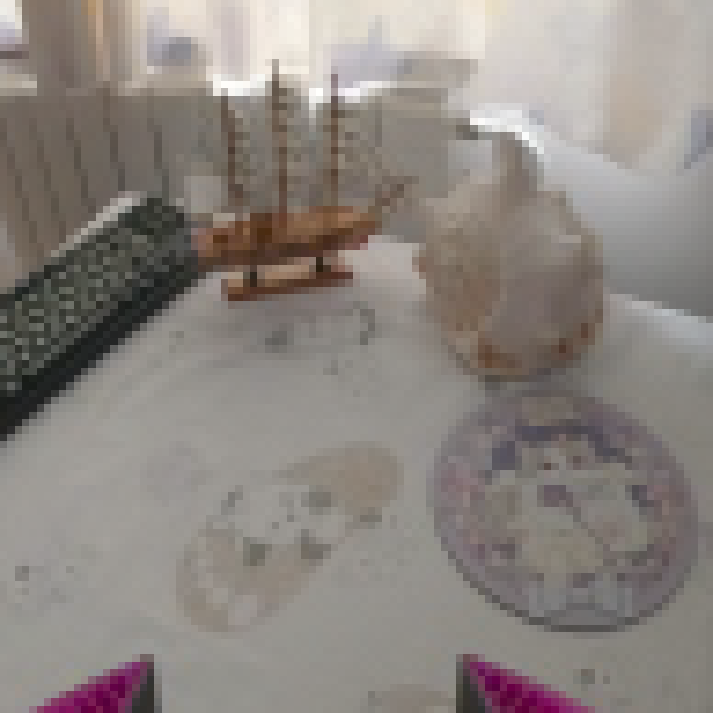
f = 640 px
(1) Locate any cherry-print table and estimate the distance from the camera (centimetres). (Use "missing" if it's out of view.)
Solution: missing
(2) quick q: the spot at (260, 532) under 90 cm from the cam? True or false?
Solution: True.
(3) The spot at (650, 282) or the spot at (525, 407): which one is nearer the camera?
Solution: The spot at (525, 407).
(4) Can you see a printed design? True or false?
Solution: True.
